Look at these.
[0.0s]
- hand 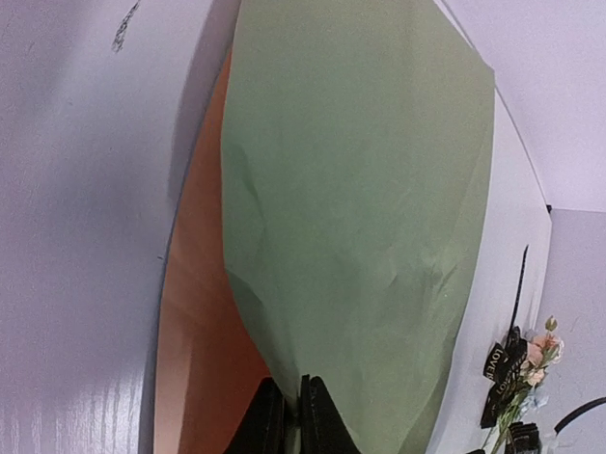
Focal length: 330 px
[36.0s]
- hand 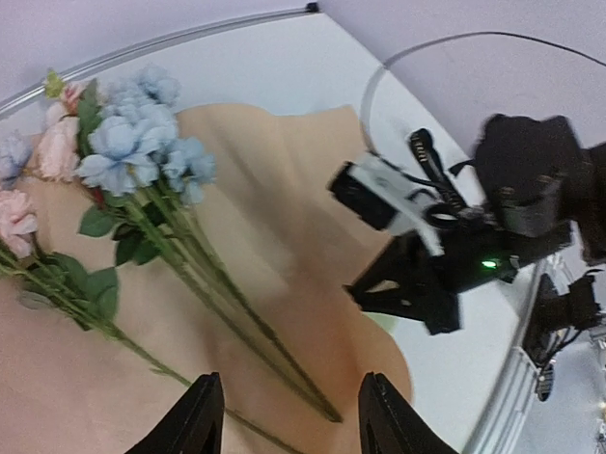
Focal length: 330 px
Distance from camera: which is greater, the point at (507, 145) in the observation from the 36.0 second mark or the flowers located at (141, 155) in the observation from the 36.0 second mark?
flowers located at (141, 155) in the observation from the 36.0 second mark

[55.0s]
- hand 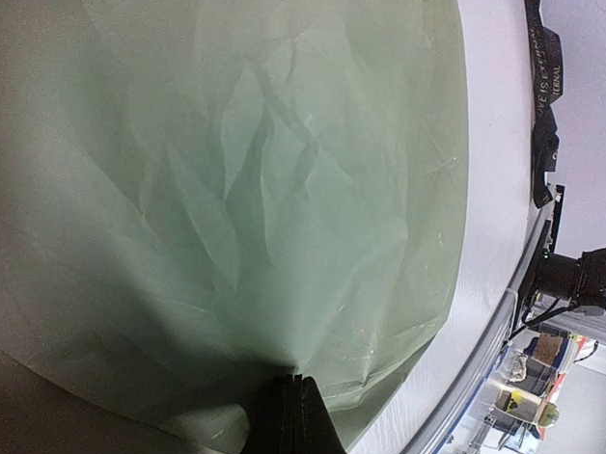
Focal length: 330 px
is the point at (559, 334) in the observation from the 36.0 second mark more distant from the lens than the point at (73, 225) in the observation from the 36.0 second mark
yes

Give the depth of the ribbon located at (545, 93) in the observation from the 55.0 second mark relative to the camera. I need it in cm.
27.2

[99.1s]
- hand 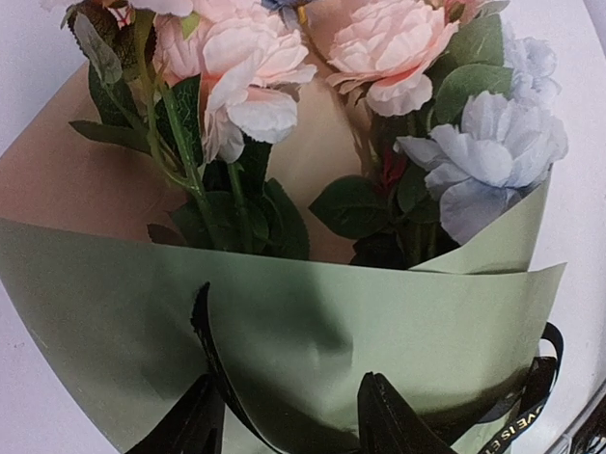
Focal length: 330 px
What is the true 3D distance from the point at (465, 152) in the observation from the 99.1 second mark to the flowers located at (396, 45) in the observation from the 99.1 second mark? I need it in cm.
5.2

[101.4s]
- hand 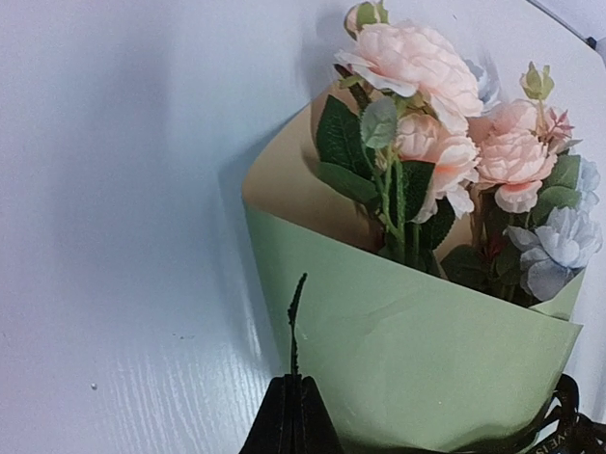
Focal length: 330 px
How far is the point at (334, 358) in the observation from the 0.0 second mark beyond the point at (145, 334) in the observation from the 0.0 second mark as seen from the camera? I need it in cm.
6.4

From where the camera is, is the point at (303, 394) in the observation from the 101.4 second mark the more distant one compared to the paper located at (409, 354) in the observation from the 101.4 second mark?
no

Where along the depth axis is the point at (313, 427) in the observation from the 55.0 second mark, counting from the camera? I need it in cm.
6.5

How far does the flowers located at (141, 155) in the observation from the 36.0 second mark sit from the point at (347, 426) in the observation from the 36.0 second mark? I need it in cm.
33.2

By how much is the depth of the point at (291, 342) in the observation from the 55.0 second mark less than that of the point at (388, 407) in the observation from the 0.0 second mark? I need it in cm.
11.7

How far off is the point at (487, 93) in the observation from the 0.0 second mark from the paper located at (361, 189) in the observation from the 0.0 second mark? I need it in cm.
25.7

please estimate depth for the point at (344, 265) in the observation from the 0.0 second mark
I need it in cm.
16.2

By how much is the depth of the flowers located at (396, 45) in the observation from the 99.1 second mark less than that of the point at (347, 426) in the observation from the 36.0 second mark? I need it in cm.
18.5

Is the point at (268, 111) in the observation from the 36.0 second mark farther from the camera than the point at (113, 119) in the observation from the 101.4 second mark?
yes

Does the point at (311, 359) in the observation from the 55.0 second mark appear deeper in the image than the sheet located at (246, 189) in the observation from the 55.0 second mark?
yes

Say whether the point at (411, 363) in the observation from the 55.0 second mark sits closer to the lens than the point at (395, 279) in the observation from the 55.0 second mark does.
no

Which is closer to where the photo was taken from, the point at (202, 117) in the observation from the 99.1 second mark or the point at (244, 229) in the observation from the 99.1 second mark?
point at (202, 117) in the observation from the 99.1 second mark

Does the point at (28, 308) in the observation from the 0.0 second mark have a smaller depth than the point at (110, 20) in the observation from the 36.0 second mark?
yes

